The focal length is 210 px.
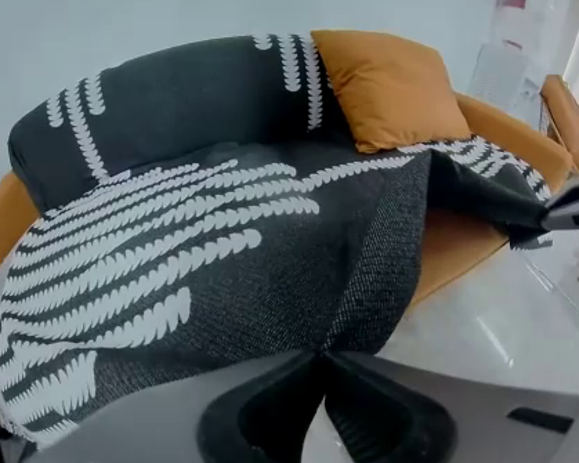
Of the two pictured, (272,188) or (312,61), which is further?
(312,61)

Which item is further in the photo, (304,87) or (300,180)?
(304,87)

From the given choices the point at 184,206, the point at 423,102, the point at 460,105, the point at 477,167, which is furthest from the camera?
the point at 460,105

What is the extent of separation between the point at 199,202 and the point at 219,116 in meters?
0.318

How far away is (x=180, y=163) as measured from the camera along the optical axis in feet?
1.610

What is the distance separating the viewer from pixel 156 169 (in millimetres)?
494

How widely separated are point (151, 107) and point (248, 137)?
270mm

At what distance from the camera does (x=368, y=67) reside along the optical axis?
0.430 metres

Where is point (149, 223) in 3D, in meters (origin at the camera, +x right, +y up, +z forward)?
(-0.232, 0.016, 0.321)

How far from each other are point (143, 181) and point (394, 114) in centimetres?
61.6

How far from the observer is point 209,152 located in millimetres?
516

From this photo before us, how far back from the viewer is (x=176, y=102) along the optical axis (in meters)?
0.472

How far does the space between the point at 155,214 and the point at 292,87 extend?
0.486 meters

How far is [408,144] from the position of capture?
0.490 metres

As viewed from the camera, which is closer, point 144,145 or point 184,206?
point 184,206

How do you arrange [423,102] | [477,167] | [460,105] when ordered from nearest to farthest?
1. [477,167]
2. [423,102]
3. [460,105]

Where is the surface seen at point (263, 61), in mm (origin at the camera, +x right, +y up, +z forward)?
(-81, 457, 484)

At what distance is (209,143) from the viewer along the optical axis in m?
0.551

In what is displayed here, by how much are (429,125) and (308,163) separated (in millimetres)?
373

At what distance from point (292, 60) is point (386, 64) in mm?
252

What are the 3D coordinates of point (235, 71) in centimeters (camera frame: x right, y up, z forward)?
(-15.0, 42.1, 47.9)

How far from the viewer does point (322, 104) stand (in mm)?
585

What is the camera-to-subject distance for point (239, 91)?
50.8 cm
